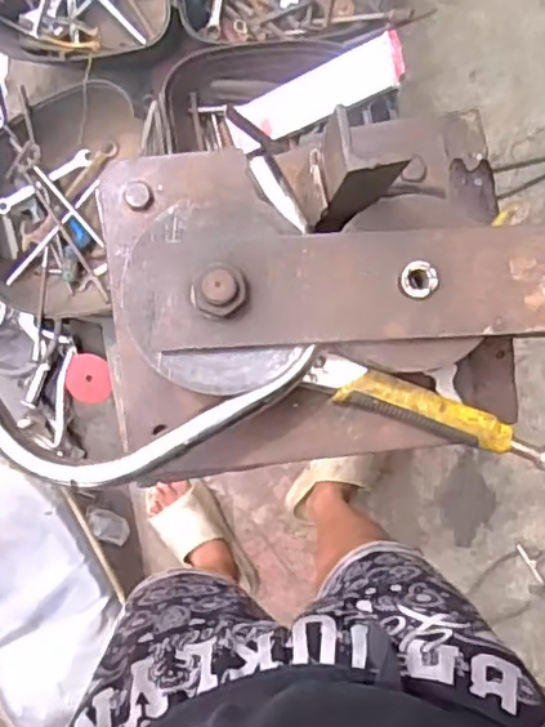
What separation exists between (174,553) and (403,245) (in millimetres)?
1052

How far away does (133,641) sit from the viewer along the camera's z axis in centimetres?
64.7

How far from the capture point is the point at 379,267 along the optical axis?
0.46m

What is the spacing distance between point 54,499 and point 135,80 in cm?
77.0

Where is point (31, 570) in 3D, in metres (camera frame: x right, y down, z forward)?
(-0.422, 0.363, 1.264)

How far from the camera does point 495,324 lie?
460 mm

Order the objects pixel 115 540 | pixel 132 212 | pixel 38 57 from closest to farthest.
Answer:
1. pixel 132 212
2. pixel 38 57
3. pixel 115 540

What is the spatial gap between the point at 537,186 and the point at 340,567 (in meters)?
0.98

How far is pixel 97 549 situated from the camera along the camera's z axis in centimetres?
128.9

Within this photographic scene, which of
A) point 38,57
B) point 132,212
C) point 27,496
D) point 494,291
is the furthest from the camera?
point 38,57

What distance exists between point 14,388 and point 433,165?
1.20 meters

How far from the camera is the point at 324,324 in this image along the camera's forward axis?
1.508ft

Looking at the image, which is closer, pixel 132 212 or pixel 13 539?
pixel 132 212

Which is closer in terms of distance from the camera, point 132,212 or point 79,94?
point 132,212

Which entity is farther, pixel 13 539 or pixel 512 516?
pixel 512 516

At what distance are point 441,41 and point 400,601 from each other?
45.14 inches

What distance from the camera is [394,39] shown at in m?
1.19

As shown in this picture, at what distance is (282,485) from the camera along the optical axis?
4.731ft

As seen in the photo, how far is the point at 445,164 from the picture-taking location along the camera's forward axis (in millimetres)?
544

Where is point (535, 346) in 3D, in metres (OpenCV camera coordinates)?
(0.525, -0.034, 1.469)

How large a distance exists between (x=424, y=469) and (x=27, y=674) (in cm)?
83.6

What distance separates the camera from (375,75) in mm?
1213

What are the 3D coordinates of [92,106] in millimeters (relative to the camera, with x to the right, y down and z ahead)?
(-332, -471, 1352)
